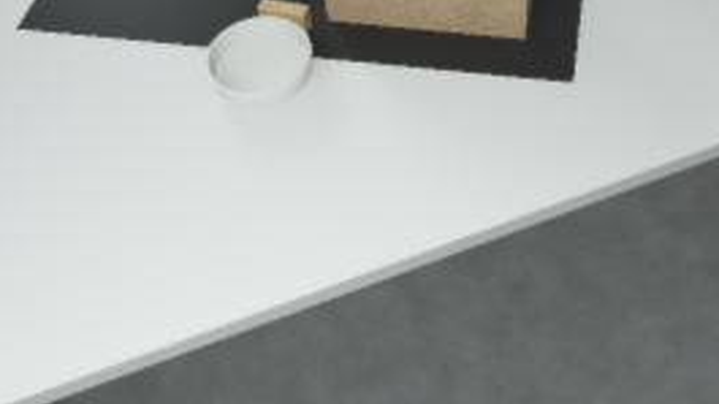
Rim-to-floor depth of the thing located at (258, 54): 0.026 meters
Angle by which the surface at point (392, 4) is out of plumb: 0°
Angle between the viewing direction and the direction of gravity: 34°
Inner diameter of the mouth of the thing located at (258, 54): 0.117 meters
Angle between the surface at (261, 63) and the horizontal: 0°
